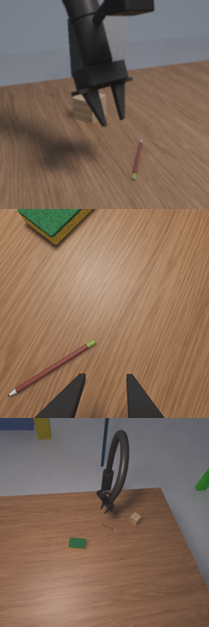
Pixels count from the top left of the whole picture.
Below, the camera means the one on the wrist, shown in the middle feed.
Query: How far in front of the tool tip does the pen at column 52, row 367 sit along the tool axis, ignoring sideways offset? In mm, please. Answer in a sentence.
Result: The gripper's remaining advance to be level with the pen at column 52, row 367 is 78mm.
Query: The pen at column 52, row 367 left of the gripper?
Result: Yes
